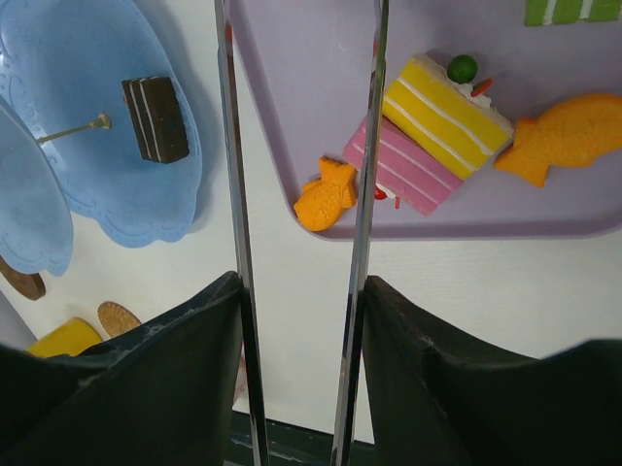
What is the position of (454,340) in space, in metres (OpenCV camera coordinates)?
(0.030, 0.023, 0.078)

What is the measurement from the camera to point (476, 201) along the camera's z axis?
0.237 meters

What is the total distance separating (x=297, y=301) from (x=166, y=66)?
0.229m

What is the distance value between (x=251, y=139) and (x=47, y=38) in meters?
0.215

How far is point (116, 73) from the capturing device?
32.3 cm

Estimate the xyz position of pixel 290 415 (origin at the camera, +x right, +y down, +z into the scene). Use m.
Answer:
(-0.023, 0.231, 0.473)

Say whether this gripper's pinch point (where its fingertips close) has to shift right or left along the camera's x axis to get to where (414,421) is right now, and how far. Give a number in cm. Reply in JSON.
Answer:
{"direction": "right", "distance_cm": 2.3}

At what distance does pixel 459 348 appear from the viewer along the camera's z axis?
7.2 cm

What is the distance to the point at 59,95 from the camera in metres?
0.365

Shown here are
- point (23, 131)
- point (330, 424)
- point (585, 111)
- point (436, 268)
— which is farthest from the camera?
point (330, 424)

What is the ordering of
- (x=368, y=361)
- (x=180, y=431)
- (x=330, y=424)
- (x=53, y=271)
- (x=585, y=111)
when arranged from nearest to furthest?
(x=180, y=431) < (x=368, y=361) < (x=585, y=111) < (x=53, y=271) < (x=330, y=424)

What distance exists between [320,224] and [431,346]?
0.208 meters

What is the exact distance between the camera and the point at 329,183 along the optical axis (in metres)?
0.266

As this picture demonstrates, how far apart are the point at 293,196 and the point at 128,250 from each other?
0.877ft

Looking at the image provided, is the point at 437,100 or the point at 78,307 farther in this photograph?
the point at 78,307

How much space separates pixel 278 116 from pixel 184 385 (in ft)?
0.746

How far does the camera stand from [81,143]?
0.386 meters

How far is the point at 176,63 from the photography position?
0.962 feet

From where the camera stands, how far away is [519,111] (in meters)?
0.203

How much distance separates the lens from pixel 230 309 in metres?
0.114

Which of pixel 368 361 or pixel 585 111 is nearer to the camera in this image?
pixel 368 361

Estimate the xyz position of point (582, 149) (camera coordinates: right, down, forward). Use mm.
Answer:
(135, -39, 186)

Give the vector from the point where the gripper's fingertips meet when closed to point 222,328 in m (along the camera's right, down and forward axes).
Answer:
(-0.021, 0.008, -0.046)

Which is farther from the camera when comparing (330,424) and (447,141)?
(330,424)

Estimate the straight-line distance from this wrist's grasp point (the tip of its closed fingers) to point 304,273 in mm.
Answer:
193

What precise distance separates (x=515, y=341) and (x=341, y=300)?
13.7 centimetres

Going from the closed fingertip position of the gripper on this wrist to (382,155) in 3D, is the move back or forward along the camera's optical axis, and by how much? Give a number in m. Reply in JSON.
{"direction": "forward", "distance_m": 0.068}
